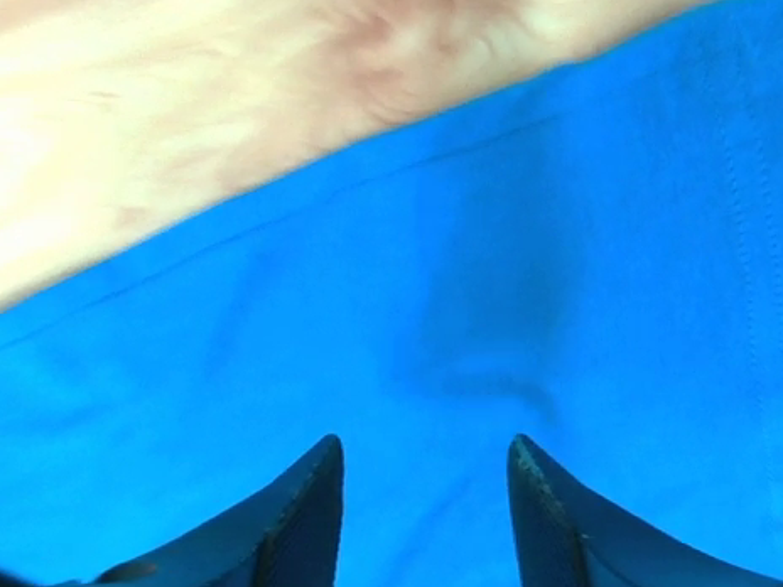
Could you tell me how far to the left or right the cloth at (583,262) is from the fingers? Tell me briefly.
Probably 1.5 inches to the right.

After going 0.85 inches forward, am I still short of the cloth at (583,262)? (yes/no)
yes

